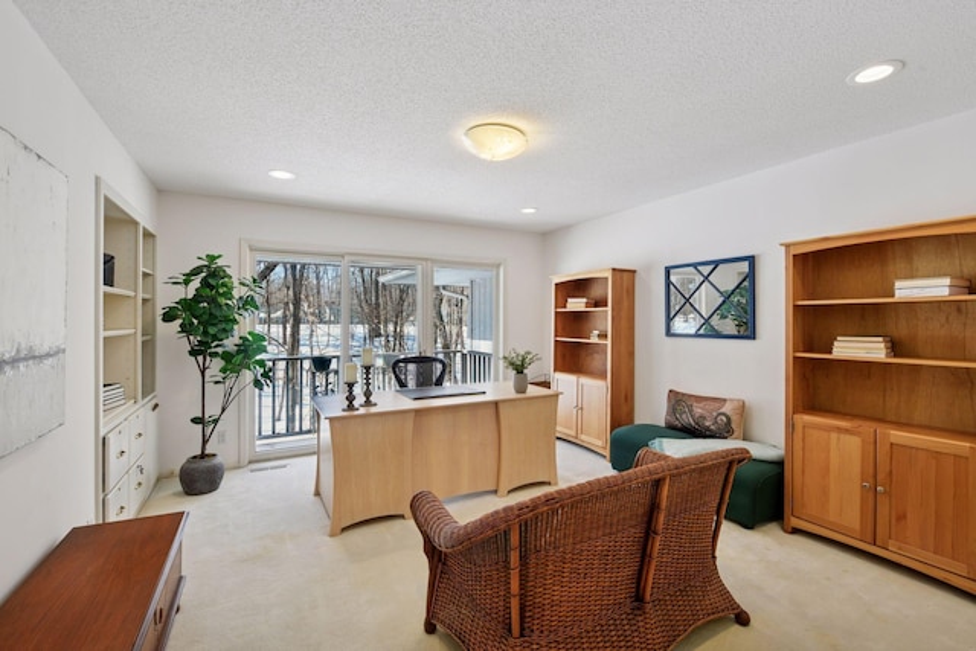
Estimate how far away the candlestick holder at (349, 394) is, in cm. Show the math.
Edges: (352, 381), (350, 411)
True size ≈ 20.0 cm
Apparent size = √((352 - 350)² + (411 - 381)²) = 30 px
Focal length ≈ 440 px
Depth = focal length × true size / apparent size = 440 × 20.0 / 30 = 293.3 cm
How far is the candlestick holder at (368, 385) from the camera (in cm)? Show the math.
Edges: (369, 364), (368, 407)
True size ≈ 29.8 cm
Apparent size = √((369 - 368)² + (407 - 364)²) = 43 px
Depth = focal length × true size / apparent size = 440 × 29.8 / 43 = 304.9 cm
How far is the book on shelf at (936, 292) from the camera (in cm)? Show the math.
Edges: (894, 292), (969, 289)
True size ≈ 39.6 cm
Apparent size = √((969 - 894)² + (292 - 289)²) = 75 px
Depth = focal length × true size / apparent size = 440 × 39.6 / 75 = 232.3 cm
